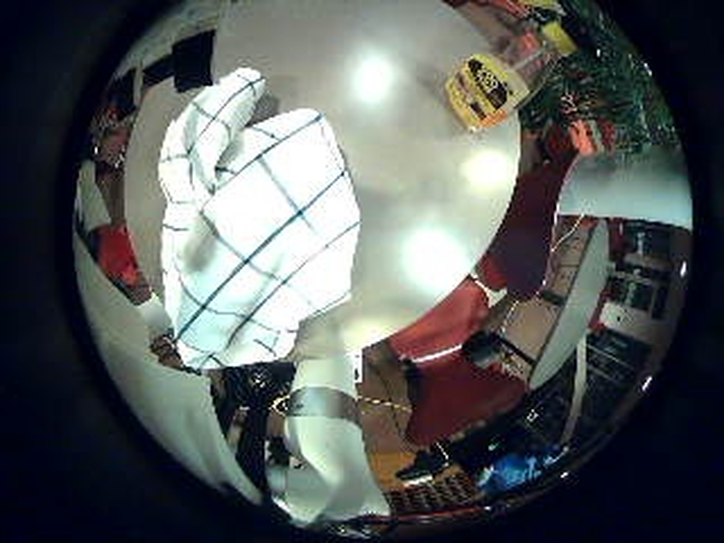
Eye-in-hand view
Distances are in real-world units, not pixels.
| Euclidean pixel (354, 254)–pixel (419, 268) | 87 millimeters |
| pixel (360, 229) camera distance | 202 millimeters |
| round white desk pixel | (419, 148) |
| 3D dist pixel (455, 315) to the yellow bottle at (485, 89) | 723 millimeters |
